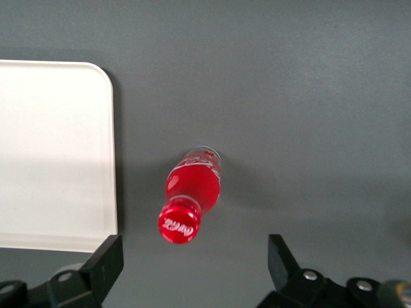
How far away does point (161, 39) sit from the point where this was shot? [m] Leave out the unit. 0.322
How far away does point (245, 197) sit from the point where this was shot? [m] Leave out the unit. 0.349
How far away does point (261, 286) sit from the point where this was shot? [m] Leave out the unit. 0.368
